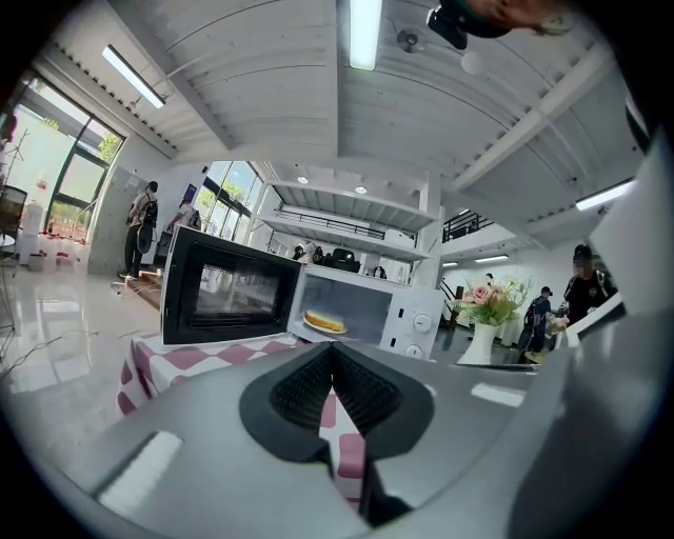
The camera's distance to the spot at 221,280 comes out to 1 ft.
Seen from the camera, the spot at 473,270 lies at a depth of 14 ft.
Along the camera's viewing axis, the spot at 470,246 is 12 ft out.
In this image, the depth of the spot at 205,208 is roughly 13 ft.
Between the spot at 442,255 and the sandwich @ 323,321, the one that comes first in depth is the sandwich @ 323,321.
For the spot at 377,250 versus the spot at 350,167, closer to the camera is the spot at 377,250.
